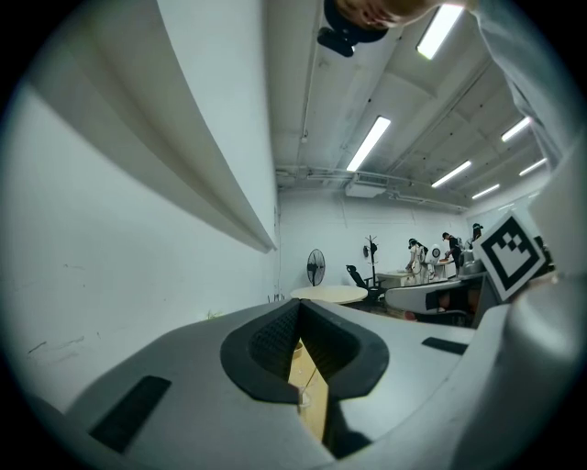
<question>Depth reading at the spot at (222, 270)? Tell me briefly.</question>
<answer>About 2.3 feet from the camera.</answer>
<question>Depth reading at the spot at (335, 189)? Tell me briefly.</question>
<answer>About 12.2 feet from the camera.</answer>
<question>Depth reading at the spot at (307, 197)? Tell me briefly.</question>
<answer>About 11.8 feet from the camera.</answer>
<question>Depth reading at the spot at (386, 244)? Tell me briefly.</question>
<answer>About 11.4 feet from the camera.</answer>
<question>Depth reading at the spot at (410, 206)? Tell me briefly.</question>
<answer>About 12.8 feet from the camera.</answer>
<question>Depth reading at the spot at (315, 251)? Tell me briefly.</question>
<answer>About 10.2 feet from the camera.</answer>
